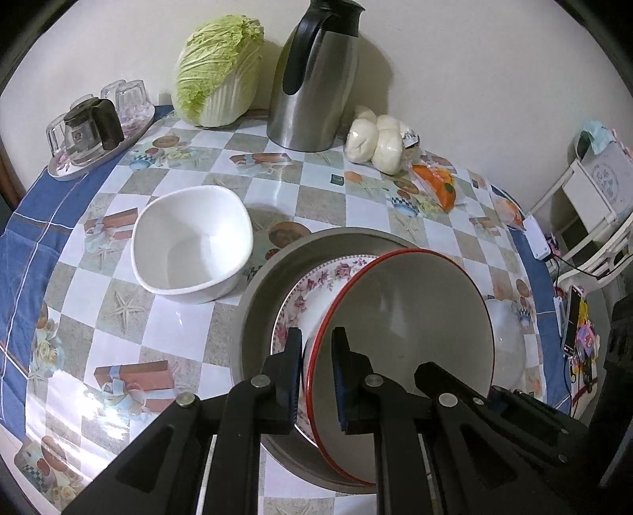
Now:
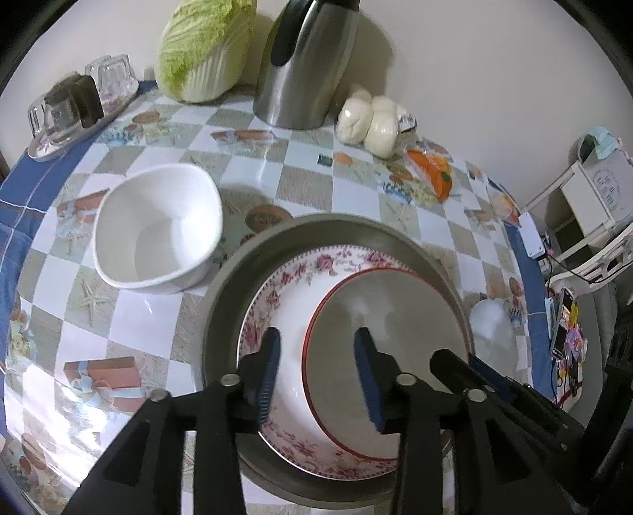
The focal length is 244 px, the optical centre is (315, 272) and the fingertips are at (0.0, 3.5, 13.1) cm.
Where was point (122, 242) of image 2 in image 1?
[155, 256]
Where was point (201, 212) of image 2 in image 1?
[231, 228]
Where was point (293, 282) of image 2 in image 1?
[317, 288]
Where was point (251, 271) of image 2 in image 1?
[279, 280]
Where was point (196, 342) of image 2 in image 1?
[231, 345]
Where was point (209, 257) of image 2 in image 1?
[240, 268]
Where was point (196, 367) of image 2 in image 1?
[233, 367]
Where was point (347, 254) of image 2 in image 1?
[363, 262]
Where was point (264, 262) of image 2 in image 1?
[291, 271]
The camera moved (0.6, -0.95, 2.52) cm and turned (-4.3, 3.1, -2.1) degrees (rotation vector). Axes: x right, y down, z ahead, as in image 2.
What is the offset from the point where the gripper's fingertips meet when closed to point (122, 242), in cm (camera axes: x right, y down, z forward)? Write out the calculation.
In image 1: (155, 256)
Lens distortion: too large to triangulate
Depth: about 16.9 cm
Right of the camera: about -17.7 cm
Down from the camera: about -2.7 cm
Offset = (right, down, depth) - fingertips = (-17.7, -2.7, 16.9) - (0.0, 3.5, 13.1) = (-17.7, -6.2, 3.8) cm
If I closed now, would that point be between the fingertips? no
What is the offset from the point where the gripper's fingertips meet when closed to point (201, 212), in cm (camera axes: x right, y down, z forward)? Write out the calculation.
In image 1: (231, 228)
Lens distortion: too large to triangulate
Depth: about 20.3 cm
Right of the camera: about -10.5 cm
Down from the camera: about -5.6 cm
Offset = (right, down, depth) - fingertips = (-10.5, -5.6, 20.3) - (0.0, 3.5, 13.1) = (-10.5, -9.1, 7.2) cm
If I closed now, would that point be between the fingertips? no
